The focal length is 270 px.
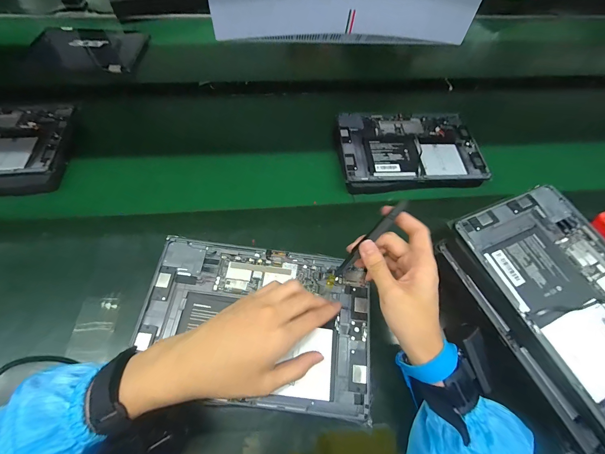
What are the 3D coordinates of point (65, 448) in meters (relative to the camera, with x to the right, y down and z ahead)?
(-0.187, 0.175, 0.216)

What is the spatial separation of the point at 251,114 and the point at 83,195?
0.369 metres

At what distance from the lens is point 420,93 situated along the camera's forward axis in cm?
63.8

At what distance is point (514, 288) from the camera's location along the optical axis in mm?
311

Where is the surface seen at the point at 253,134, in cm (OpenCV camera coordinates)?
(-11.5, -21.9, 64.7)

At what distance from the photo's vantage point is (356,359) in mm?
297

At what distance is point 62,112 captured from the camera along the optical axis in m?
0.507

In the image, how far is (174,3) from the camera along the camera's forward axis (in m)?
0.764

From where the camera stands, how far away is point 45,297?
40.9 cm

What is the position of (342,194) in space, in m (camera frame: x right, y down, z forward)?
(0.070, -0.056, 0.474)

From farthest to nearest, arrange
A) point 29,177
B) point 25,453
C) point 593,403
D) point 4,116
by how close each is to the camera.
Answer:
point 4,116, point 29,177, point 593,403, point 25,453

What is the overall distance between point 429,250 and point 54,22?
3.598ft

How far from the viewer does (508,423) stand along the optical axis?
25.7cm

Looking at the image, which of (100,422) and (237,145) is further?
(237,145)

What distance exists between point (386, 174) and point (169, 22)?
79.1 cm

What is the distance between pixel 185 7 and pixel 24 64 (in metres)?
0.429

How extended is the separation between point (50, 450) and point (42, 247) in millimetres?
329

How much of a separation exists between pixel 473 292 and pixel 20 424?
448 millimetres

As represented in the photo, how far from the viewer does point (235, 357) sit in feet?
0.759

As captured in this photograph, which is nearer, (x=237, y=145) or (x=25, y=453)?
(x=25, y=453)

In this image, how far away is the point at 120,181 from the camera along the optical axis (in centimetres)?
46.6

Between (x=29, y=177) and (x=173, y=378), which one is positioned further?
(x=29, y=177)

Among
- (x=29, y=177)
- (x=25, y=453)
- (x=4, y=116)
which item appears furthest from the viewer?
(x=4, y=116)
